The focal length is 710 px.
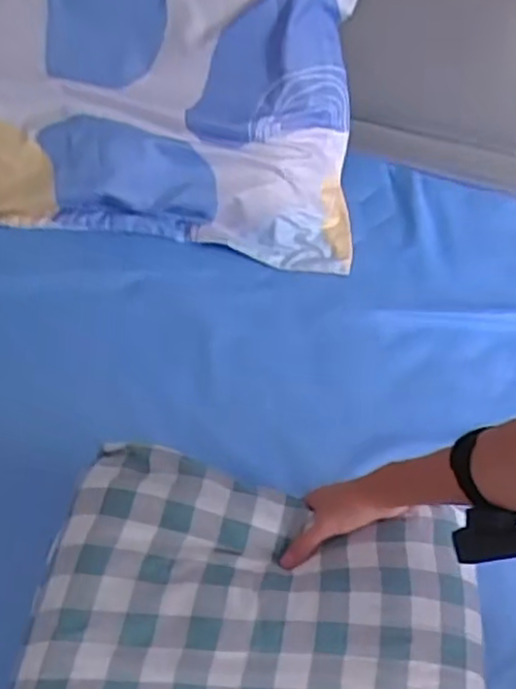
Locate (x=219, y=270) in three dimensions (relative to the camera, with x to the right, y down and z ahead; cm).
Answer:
(-4.7, -9.0, 105.6)

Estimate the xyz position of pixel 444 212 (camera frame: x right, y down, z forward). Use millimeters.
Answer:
(288, -187, 1123)

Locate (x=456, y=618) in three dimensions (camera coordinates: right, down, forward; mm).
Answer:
(180, 248, 592)

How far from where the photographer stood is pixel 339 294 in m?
1.006

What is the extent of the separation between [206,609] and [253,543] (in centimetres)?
9.0

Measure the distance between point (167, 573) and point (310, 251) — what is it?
1.918ft

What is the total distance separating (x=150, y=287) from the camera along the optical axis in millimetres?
1064

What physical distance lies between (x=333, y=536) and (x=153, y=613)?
185 mm

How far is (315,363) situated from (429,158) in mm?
438

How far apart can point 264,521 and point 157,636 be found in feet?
0.507

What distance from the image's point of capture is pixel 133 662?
57.3cm

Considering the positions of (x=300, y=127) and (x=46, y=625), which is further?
(x=300, y=127)

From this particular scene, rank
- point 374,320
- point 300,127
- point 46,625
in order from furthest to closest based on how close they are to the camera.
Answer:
1. point 300,127
2. point 374,320
3. point 46,625

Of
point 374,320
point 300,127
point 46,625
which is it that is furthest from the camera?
point 300,127

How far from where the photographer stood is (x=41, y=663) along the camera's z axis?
0.572 meters

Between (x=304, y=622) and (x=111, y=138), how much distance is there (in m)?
0.742

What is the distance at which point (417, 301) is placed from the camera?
0.985 metres

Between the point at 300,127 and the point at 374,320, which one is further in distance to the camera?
the point at 300,127

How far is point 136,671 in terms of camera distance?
1.863ft

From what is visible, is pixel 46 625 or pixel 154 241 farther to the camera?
pixel 154 241

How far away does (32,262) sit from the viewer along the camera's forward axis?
3.645 ft

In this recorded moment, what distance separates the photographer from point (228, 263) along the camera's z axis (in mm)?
1062

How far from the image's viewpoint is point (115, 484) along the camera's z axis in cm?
68.4
